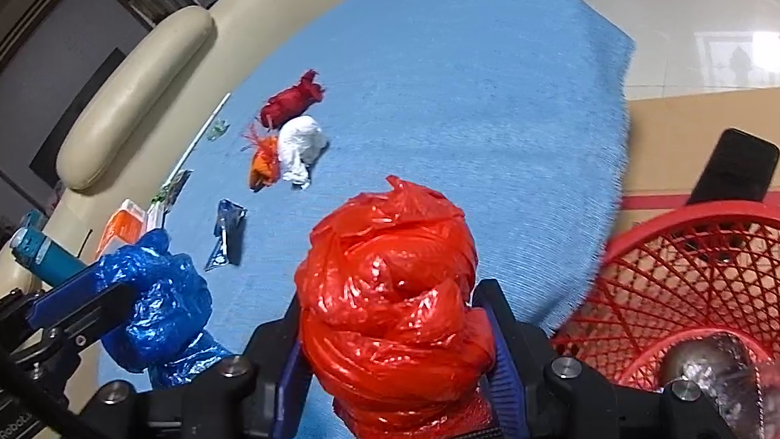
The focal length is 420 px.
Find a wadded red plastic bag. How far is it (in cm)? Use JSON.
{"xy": [395, 310], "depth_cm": 8.7}
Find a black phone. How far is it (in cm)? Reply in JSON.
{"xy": [734, 167], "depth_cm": 30.5}
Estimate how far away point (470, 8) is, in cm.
44.4
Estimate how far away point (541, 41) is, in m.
0.325
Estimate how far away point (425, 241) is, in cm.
9.8
